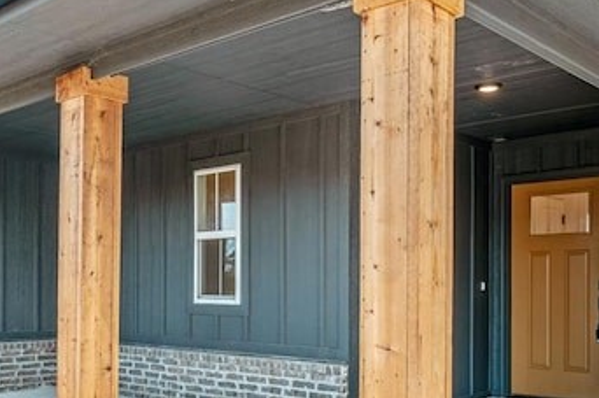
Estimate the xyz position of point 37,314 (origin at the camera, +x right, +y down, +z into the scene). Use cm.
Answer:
(-302, 133, 827)

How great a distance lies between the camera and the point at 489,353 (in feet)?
24.5

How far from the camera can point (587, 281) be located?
22.8ft

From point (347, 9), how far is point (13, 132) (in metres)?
4.37

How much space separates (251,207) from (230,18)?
11.2 ft

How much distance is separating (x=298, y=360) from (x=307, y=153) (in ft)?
5.74

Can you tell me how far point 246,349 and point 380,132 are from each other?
4.25m

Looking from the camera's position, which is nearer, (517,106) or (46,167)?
(517,106)

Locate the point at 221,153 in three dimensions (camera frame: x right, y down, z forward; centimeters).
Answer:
(-74, -43, 705)

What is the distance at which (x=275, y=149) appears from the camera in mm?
6598

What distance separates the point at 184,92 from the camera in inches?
222

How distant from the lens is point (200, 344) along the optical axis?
7053 millimetres

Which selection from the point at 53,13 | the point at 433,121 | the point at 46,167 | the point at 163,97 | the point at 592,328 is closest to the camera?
the point at 433,121

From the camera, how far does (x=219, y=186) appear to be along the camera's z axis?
7.14m

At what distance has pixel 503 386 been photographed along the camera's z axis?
24.3 ft

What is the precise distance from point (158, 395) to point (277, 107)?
318cm

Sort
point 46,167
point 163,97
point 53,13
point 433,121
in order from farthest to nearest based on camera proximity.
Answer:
point 46,167
point 163,97
point 53,13
point 433,121

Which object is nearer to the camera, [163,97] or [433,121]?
[433,121]

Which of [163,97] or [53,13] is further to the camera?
[163,97]

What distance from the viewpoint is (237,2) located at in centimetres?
342

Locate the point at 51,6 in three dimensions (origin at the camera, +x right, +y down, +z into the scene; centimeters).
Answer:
(-116, -90, 348)

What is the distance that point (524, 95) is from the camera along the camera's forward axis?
5.66m

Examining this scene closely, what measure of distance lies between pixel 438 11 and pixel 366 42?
0.28 m
